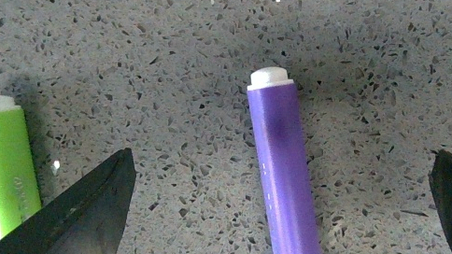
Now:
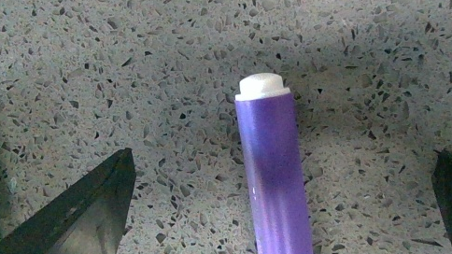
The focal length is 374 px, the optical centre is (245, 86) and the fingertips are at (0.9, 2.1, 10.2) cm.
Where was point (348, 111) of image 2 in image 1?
[344, 100]
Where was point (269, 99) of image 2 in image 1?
[276, 89]
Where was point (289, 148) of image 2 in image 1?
[292, 131]
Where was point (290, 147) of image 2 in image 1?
[294, 130]
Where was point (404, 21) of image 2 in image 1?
[390, 22]
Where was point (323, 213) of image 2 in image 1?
[324, 188]
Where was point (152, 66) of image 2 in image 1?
[176, 64]
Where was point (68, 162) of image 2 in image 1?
[103, 148]
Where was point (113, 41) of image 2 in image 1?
[142, 43]
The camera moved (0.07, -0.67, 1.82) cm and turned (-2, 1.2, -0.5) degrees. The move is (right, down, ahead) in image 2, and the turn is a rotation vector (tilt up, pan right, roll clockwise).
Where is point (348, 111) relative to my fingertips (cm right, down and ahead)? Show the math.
Same point in image 1: (344, 100)
Lens distortion: small
Corrected for the turn = (344, 100) rotated by (2, -1.2, 0.5) degrees = (336, 88)
Disparity in y = 88 − 111 = -23 px
Pixels from centre = 88 − 86 = 2 px
Depth = (focal length × move down − pixels from centre × move ahead) ÷ disparity = (374 × (-0.67) − 2 × 1.82) ÷ (-23) = (-250.58 − 3.64) ÷ (-23) = -254.22 ÷ (-23) = 11.1 cm
Right of the camera = (x − centre x) × depth ÷ focal length = (348 − 245) × 11.1 ÷ 374 = 3.1 cm
Down from the camera = (y − centre y) × depth ÷ focal length = (111 − 86) × 11.1 ÷ 374 = 0.7 cm
From the fingertips = (right, down, depth) − fingertips = (3.1, 0.7, 11.1) − (0.9, 2.1, 10.2) = (2.2, -1.4, 0.9) cm
Would the fingertips close on that exact spot? no
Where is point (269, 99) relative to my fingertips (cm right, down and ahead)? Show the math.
Same point in image 1: (276, 89)
Lens distortion: small
Corrected for the turn = (276, 89) rotated by (2, -1.2, 0.5) degrees = (268, 76)
Disparity in y = 76 − 99 = -23 px
Pixels from centre = 76 − 86 = -10 px
Depth = (focal length × move down − pixels from centre × move ahead) ÷ disparity = (374 × (-0.67) − (-10) × 1.82) ÷ (-23) = (-250.58 − (-18.2)) ÷ (-23) = -232.38 ÷ (-23) = 10.1 cm
Right of the camera = (x − centre x) × depth ÷ focal length = (269 − 245) × 10.1 ÷ 374 = 0.6 cm
Down from the camera = (y − centre y) × depth ÷ focal length = (99 − 86) × 10.1 ÷ 374 = 0.4 cm
From the fingertips = (right, down, depth) − fingertips = (0.6, 0.4, 10.1) − (0.9, 2.1, 10.2) = (-0.3, -1.7, -0.1) cm
Would the fingertips close on that exact spot? maybe
